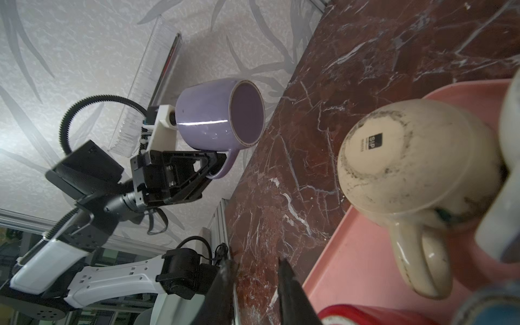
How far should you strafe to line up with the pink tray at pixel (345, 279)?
That's 108 millimeters to the right.

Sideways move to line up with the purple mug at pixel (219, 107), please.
Should be 34 millimeters to the left.

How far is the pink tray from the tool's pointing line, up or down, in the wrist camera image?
Estimate: 118 millimeters down.

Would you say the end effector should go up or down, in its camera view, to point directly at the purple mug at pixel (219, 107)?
Move up in the image.

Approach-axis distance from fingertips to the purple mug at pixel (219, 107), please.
That'd be 140 millimeters.

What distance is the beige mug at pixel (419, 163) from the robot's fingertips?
117 millimeters in a straight line.

